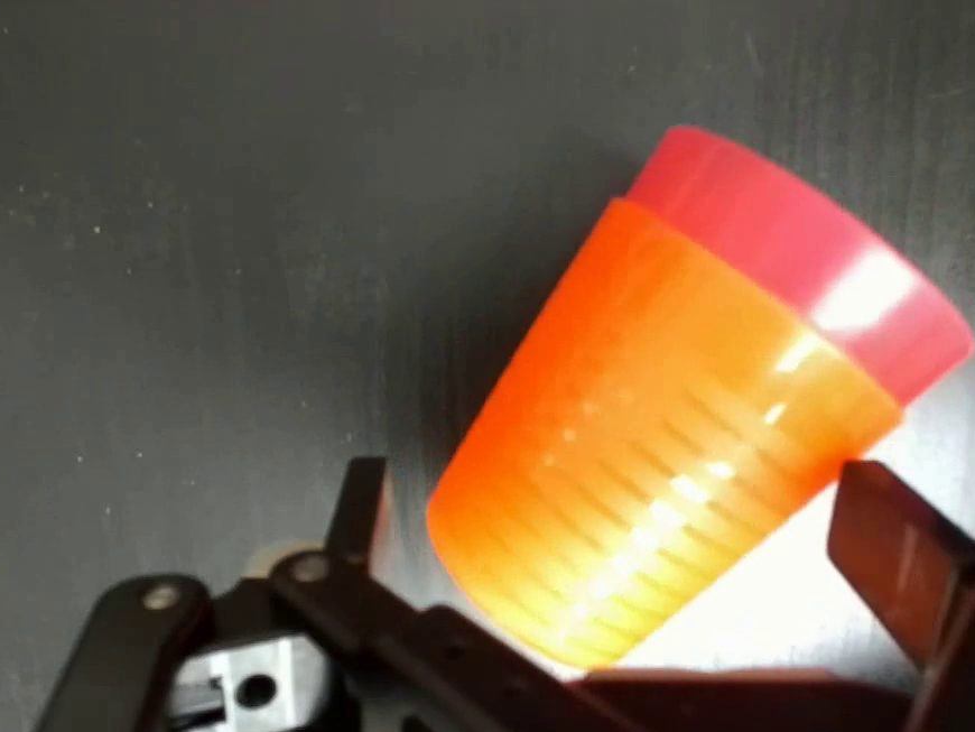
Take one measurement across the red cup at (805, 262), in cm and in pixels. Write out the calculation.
True size ≈ 1.7 cm
Endpoints: (780, 298), (844, 209)
Apparent size = √((844 - 780)² + (298 - 209)²) = 110 px
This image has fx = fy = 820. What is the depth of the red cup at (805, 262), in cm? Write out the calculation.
Depth = focal length · true size / apparent size = 820 · 1.7 / 110 = 12.7 cm
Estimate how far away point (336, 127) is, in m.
0.21
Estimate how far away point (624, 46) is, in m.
0.21
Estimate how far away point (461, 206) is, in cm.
21.4
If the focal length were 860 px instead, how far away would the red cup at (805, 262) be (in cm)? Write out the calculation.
Depth = focal length · true size / apparent size = 860 · 1.7 / 110 = 13.3 cm
